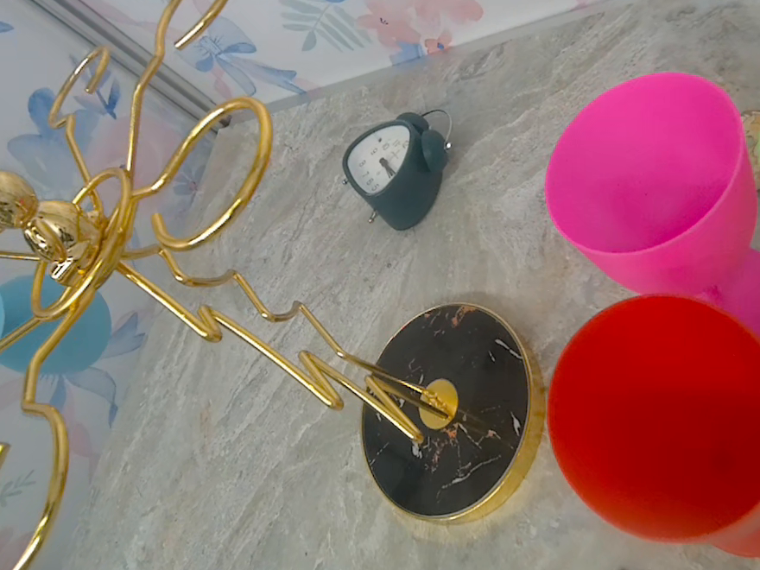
Question: With the gripper opened to 10 cm, will the dark alarm clock fit between the fingers?
Options: Yes | No
Answer: Yes

Question: For this image, determine the depth of the mottled round disc.
Options: 84.7 cm | 41.1 cm | 20.0 cm
Answer: 41.1 cm

Question: Now find how far the mottled round disc at (446, 478) is from the dark alarm clock at (395, 161).
Options: 17.4 cm | 26.6 cm
Answer: 26.6 cm

